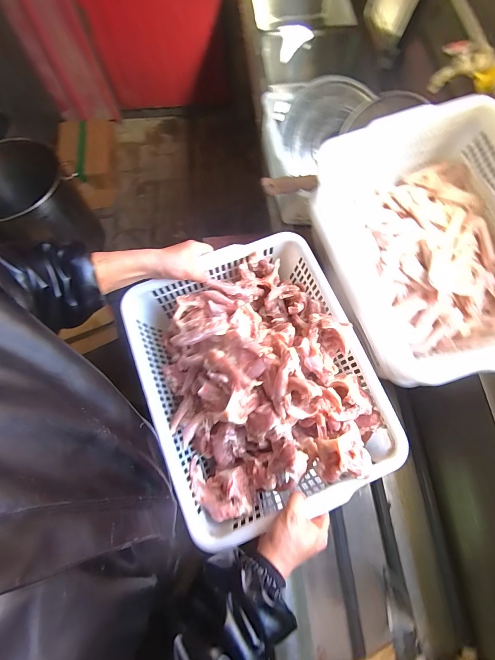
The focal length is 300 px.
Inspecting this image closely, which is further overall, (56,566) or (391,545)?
(391,545)

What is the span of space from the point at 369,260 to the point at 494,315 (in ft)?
0.939

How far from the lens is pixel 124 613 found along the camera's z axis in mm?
248

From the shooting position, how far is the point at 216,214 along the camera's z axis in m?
2.045

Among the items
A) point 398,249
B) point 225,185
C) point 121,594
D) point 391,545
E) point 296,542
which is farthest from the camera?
point 225,185

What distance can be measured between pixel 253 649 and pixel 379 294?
2.074 ft

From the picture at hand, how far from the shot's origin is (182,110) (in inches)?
92.36

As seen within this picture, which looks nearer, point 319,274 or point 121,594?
point 121,594

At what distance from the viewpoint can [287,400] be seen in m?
0.475

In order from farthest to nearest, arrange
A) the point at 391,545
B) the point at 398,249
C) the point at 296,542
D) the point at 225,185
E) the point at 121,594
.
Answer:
the point at 225,185, the point at 391,545, the point at 398,249, the point at 296,542, the point at 121,594

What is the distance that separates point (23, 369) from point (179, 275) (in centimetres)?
34.3

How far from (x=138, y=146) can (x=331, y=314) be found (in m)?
2.526

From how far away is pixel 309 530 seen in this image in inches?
17.24

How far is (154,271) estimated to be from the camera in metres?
0.546

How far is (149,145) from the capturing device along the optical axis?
93.14 inches

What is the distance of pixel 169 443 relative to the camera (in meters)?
0.514

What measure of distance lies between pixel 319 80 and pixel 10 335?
1.080 metres

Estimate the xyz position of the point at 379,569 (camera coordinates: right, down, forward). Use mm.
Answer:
(396, 719, 894)

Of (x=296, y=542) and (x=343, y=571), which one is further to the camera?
(x=343, y=571)

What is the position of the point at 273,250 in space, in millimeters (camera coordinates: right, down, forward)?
(56, -173, 646)

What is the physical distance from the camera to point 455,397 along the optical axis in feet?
3.252

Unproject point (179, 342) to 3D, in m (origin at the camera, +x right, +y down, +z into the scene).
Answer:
(-0.122, 0.023, 0.531)

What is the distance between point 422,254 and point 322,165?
0.285 metres
